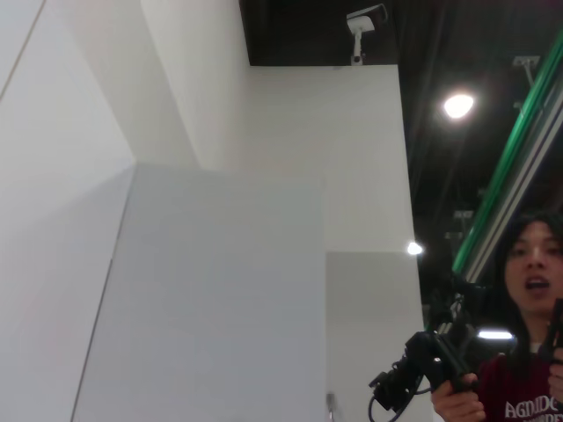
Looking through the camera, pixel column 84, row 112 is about 86.5 cm away.
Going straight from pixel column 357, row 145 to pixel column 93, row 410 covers 178.0 cm.
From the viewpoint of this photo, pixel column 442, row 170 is 457.2 cm away.
